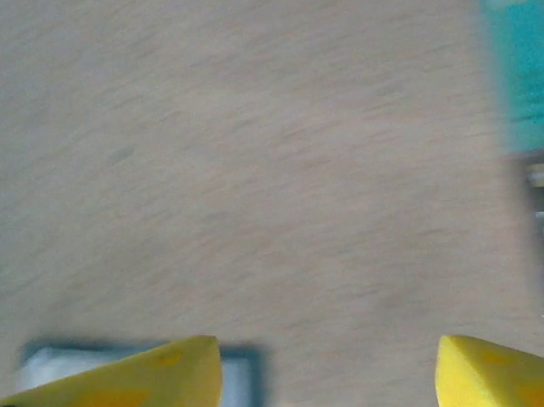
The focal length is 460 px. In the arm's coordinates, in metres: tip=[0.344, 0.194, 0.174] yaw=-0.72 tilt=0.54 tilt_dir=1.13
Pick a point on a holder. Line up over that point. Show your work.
Holder: at (238, 394)
Going straight down, the gripper lands at: (374, 265)
Offset right in the picture ≈ -0.076 m
Offset up in the picture ≈ -0.073 m
Picture right, in the arm's axes = (cos(yaw), sin(yaw)) = (cos(-0.72), sin(-0.72)) = (0.752, -0.659)
Picture up, in the arm's axes = (-sin(yaw), cos(yaw)) = (0.659, 0.752)
Move = offset right * picture right + offset up * picture up = -0.076 * (0.752, -0.659) + (-0.073) * (0.659, 0.752) = (-0.105, -0.005) m
New position = tip + move = (0.344, 0.194) + (-0.105, -0.005) = (0.239, 0.189) m
Distance to move = sqrt((-0.105)^2 + (-0.005)^2) = 0.105 m
Lined up already (within 0.02 m)? 0.105 >= 0.02, so no
